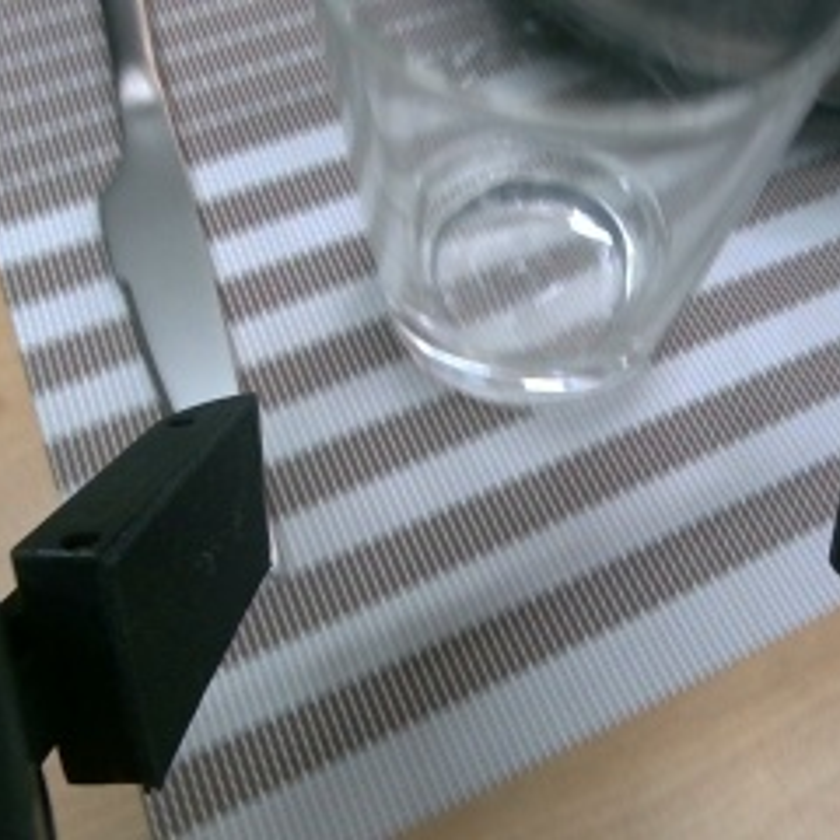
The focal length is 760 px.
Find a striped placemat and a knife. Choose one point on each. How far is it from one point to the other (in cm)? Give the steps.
Striped placemat: pixel (722, 526), depth ≈ 15.1 cm
Knife: pixel (159, 264), depth ≈ 16.6 cm
Gap across the image ≈ 13.1 cm
Depth gap = 16.6 − 15.1 = 1.5 cm
Straight-line distance = √(gap across the image² + depth gap²) = √(13.1² + 1.5²) = 13.2 cm
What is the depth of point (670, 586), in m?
0.146
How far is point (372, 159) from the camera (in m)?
0.181
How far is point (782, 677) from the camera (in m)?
0.140
